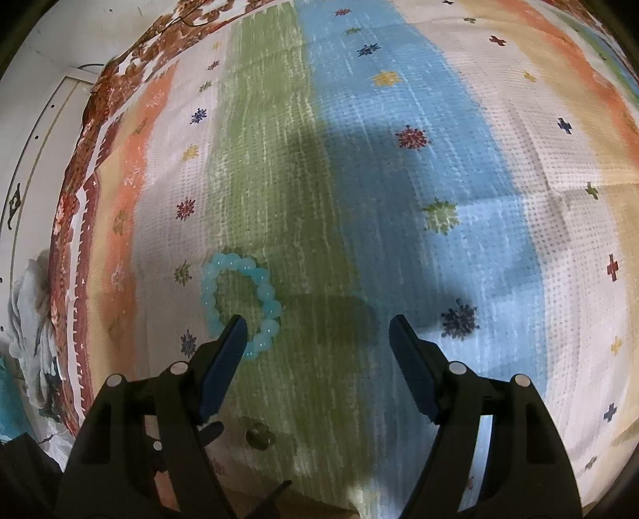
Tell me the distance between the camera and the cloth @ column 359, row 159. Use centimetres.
about 14.8 centimetres

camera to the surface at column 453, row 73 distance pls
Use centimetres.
about 13.3 centimetres

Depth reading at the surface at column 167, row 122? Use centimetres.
about 23.5 centimetres

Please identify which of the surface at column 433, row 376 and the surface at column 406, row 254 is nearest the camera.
the surface at column 433, row 376

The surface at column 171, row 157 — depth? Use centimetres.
about 21.3 centimetres

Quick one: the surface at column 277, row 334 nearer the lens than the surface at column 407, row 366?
no

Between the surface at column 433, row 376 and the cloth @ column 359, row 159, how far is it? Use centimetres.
about 13.0 centimetres

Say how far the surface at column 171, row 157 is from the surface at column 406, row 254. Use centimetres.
about 24.8 centimetres

